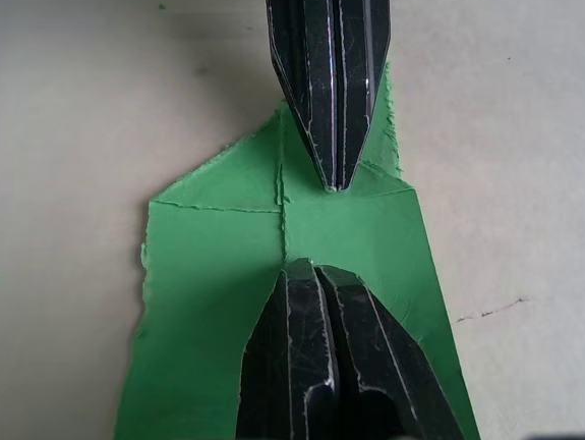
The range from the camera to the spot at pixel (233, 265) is 10.7 centimetres.
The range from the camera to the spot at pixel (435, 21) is 15.2 centimetres.
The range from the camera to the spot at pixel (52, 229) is 10.9 centimetres.
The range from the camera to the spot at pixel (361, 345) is 6.5 centimetres.
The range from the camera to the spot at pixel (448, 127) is 13.2 centimetres.
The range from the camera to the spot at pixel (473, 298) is 10.7 centimetres.
